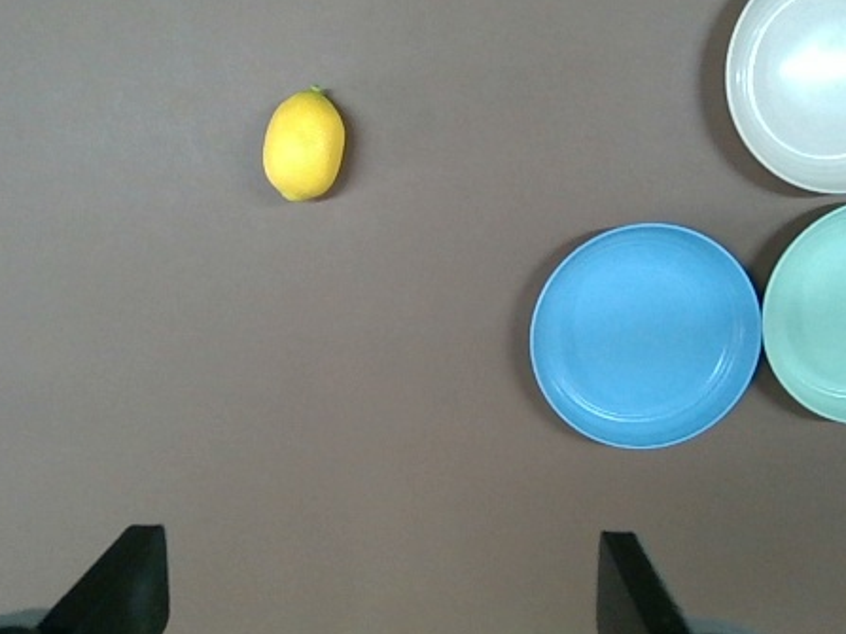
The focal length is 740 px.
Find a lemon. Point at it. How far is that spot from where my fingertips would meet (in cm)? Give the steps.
Where the fingertips would meet: at (383, 567), depth ~ 16.4 cm
Lemon: at (303, 140), depth ~ 56.5 cm
Forward = object depth - fingertip depth = 56.5 - 16.4 = 40.1 cm
Right of the fingertips ~ -8.7 cm
Down from the fingertips ~ -17.7 cm
Distance = sqrt(forward**2 + right**2 + down**2) = sqrt(40.1**2 + (-8.7)**2 + (-17.7)**2) = 44.7 cm
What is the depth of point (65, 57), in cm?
61.3
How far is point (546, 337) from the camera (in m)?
0.638
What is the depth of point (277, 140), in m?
0.569
